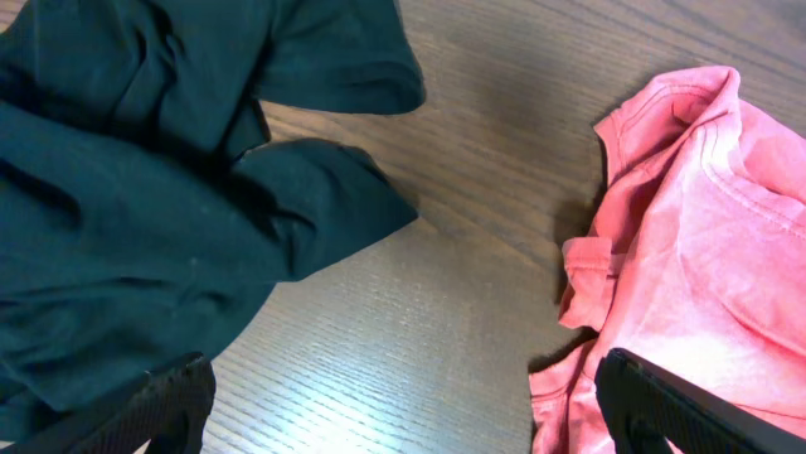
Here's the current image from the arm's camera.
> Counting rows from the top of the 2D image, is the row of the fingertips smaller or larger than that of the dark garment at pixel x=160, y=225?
The row number is larger for the fingertips.
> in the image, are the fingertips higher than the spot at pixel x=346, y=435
Yes.
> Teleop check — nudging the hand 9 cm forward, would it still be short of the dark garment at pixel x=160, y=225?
Yes
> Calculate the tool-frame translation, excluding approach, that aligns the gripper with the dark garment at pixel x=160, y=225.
Go 14.6 cm to the left and 3.3 cm down.
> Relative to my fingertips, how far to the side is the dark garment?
Something like 14.6 cm to the left.
